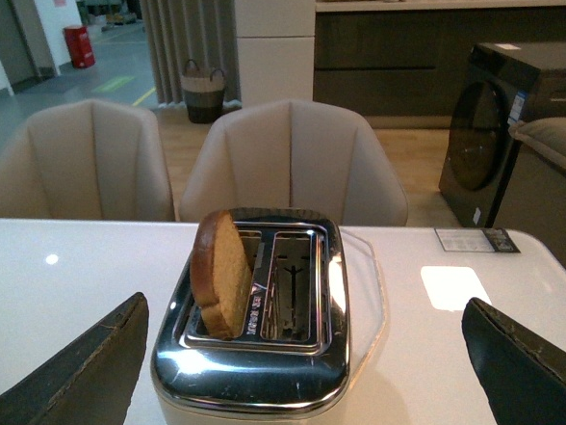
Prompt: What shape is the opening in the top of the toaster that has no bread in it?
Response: A long, narrow rectangle

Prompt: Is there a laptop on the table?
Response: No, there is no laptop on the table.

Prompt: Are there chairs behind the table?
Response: Yes, there are chairs behind the table.

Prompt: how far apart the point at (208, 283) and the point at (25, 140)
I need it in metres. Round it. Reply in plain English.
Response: Around 0.87 m, point to point.

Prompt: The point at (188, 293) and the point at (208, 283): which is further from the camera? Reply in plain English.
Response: The point at (188, 293) is deeper.

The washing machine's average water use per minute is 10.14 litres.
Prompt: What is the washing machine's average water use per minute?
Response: 10.14 litres

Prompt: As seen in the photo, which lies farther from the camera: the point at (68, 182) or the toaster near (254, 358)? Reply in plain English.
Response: The point at (68, 182) is further away.

